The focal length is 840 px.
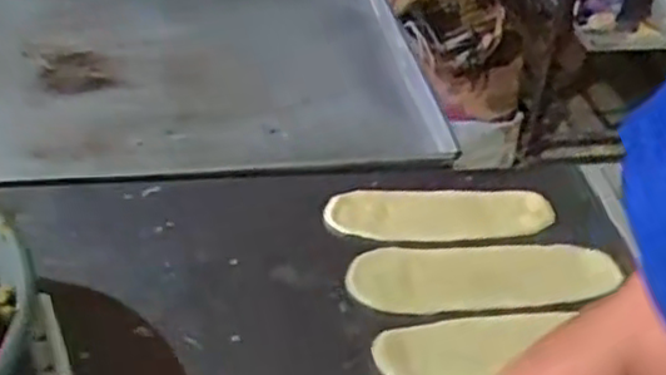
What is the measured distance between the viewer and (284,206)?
0.698 metres

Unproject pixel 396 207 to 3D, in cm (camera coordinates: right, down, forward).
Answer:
(5.3, 1.7, 70.5)

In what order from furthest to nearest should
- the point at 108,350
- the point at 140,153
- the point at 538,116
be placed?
the point at 538,116 → the point at 140,153 → the point at 108,350

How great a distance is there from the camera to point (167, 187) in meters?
0.718

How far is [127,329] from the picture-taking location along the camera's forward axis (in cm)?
58.7

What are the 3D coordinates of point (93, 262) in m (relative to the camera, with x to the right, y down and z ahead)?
(-0.179, 0.056, 0.637)

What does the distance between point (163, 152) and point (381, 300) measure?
0.282 metres

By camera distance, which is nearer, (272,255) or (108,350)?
(108,350)

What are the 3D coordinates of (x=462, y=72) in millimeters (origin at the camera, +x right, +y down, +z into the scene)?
(333, -296, 2151)

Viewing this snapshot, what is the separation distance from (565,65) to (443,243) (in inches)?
68.93

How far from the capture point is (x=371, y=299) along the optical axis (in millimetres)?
630

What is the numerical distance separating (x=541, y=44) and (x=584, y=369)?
2047mm

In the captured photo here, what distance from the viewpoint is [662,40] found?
2.046 m

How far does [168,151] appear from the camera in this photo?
80.1cm

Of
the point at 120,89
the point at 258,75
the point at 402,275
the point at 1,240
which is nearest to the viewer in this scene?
the point at 1,240

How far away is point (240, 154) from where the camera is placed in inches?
29.75

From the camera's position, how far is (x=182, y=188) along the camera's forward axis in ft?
2.354

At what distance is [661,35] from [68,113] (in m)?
1.621

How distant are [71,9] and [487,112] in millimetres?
1325

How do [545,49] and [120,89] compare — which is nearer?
[120,89]

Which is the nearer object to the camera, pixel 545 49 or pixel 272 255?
pixel 272 255

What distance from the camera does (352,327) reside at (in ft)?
1.985

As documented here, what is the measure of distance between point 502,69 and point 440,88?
22.6 cm
